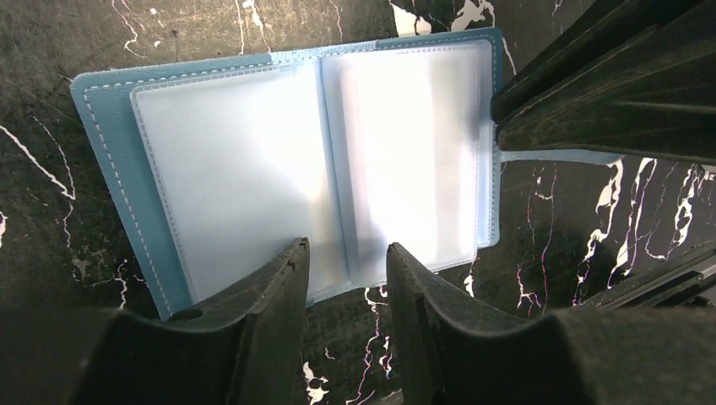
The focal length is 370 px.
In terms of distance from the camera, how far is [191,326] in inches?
2.52

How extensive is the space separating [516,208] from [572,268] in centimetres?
8.1

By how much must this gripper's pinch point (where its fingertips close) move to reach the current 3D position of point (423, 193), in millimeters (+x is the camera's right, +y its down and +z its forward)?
(33, -23, 8)

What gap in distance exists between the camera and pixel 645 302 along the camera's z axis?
11.98 inches

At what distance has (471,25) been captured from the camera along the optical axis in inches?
6.27

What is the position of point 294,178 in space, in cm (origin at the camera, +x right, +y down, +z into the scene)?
(-2.2, -1.0, 13.8)

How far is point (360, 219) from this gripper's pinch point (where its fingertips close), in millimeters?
14

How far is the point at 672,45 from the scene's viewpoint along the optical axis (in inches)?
3.69

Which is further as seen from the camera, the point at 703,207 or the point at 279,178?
the point at 703,207

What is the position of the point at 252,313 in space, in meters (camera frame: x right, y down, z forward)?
(-0.021, 0.022, 0.076)

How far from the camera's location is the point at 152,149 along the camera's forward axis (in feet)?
0.382

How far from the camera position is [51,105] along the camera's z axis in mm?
107

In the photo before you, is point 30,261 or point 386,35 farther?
point 386,35

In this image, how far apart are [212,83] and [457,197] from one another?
4.34 inches

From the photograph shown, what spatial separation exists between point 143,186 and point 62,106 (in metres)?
0.032

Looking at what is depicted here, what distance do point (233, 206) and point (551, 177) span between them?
178 millimetres

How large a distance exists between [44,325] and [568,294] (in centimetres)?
28.7

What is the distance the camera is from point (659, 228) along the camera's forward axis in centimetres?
28.0

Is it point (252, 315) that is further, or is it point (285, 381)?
point (285, 381)

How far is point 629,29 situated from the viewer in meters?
0.109

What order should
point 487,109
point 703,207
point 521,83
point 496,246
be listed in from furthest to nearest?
1. point 703,207
2. point 496,246
3. point 487,109
4. point 521,83

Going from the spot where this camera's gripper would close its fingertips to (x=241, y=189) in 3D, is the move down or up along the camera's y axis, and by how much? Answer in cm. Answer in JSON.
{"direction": "up", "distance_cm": 2.4}

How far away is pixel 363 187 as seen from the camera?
147 mm

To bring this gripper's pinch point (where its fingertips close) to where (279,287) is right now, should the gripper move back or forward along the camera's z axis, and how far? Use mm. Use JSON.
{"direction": "back", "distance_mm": 55}

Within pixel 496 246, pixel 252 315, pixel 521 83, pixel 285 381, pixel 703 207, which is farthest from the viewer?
pixel 703 207

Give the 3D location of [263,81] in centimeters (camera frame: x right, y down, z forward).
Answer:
(-3.0, -4.2, 12.4)

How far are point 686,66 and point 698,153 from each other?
37mm
